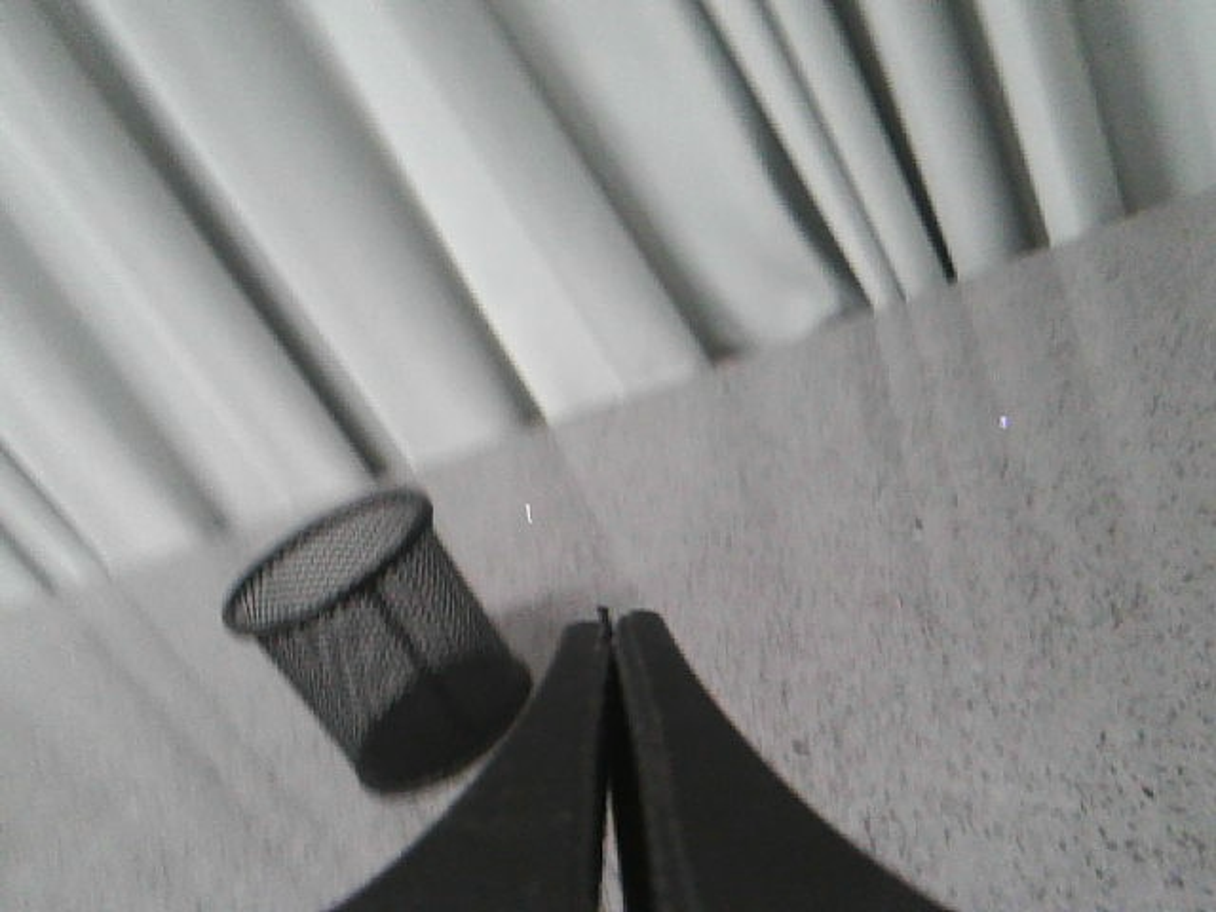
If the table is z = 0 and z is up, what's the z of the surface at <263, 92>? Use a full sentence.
Relative to the table, the height of the surface at <263, 92> is 10.9 inches.
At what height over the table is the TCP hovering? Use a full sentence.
The fingertips are 6.0 inches off the table.
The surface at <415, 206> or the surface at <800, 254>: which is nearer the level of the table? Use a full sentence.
The one that's lower is the surface at <800, 254>.
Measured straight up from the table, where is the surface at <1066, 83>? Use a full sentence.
The surface at <1066, 83> is 3.2 inches above the table.
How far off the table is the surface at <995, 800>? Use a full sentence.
Relative to the table, the height of the surface at <995, 800> is 0.0 inches.
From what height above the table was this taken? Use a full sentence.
The lens's height over the table is 8.8 inches.
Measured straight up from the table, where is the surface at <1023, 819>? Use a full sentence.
Measured up from the table, the surface at <1023, 819> is at 0.0 inches.
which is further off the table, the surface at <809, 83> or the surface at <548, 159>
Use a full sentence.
Of the surface at <809, 83> and the surface at <548, 159>, the surface at <548, 159> is higher.
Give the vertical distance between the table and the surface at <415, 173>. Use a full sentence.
The surface at <415, 173> is 7.5 inches above the table.
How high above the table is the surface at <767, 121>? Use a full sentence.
Relative to the table, the height of the surface at <767, 121> is 5.0 inches.
